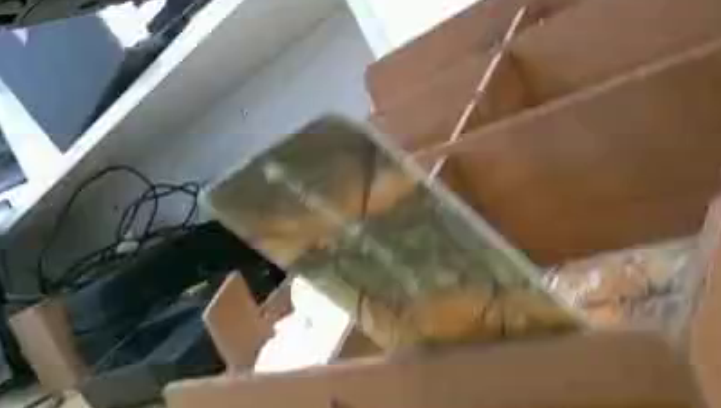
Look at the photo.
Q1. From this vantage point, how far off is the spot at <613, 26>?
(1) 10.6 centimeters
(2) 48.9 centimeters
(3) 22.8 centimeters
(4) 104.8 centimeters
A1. 3

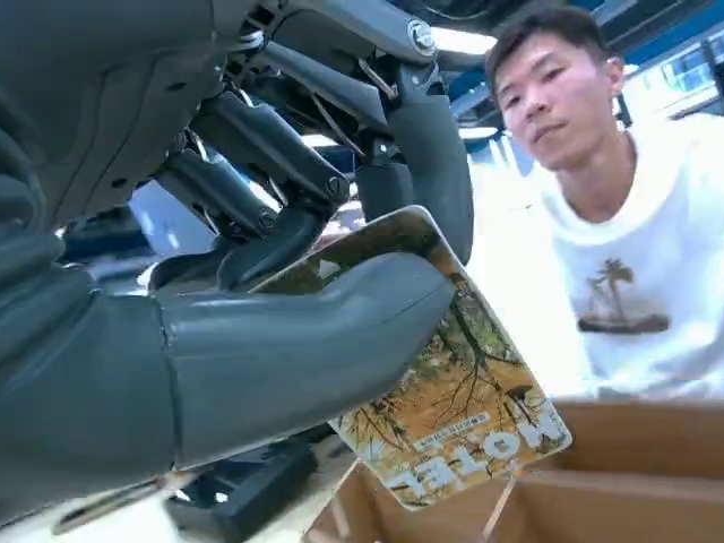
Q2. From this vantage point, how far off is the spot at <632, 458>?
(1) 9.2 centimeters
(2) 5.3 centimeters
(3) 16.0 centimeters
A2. 3

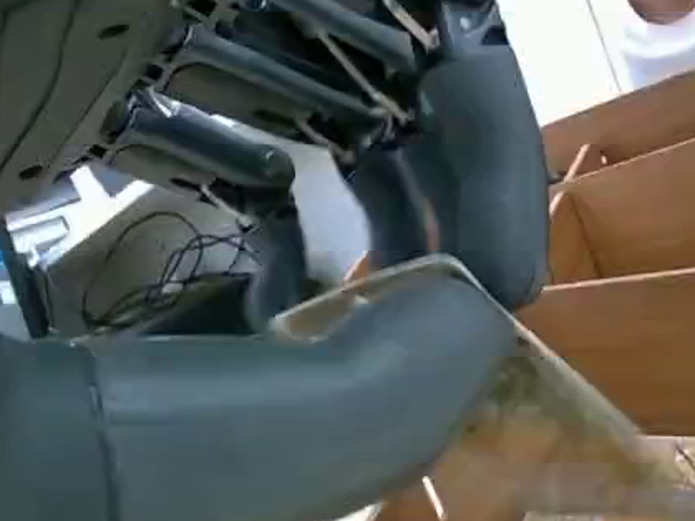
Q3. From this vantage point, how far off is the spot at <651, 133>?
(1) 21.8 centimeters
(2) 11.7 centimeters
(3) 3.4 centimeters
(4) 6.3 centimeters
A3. 1

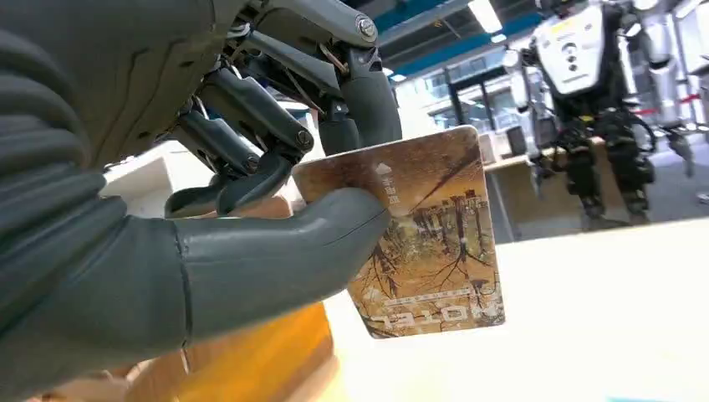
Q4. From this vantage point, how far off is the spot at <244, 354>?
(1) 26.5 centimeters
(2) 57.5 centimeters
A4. 1

